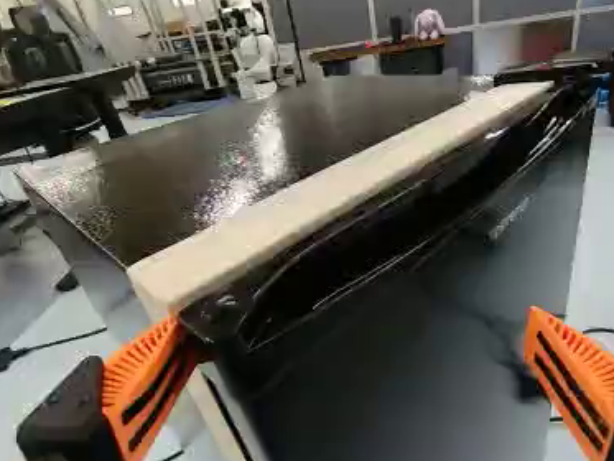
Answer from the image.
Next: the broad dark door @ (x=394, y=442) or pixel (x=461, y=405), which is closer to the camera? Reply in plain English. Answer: Between pixel (x=461, y=405) and the broad dark door @ (x=394, y=442), the nearer to the camera turns out to be the broad dark door @ (x=394, y=442).
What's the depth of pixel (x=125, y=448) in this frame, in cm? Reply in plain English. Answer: The camera sees pixel (x=125, y=448) at a depth of 12.6 cm.
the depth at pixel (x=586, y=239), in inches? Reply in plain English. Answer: In camera coordinates, pixel (x=586, y=239) has a depth of 56.5 in.
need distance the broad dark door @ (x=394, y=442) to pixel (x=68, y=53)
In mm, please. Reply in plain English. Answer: Taking depth into account, the broad dark door @ (x=394, y=442) and pixel (x=68, y=53) are 3269 mm apart.
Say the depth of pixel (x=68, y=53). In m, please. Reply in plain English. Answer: Pixel (x=68, y=53) sits 2.807 m from the camera.
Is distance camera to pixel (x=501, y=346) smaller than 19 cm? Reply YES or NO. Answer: NO
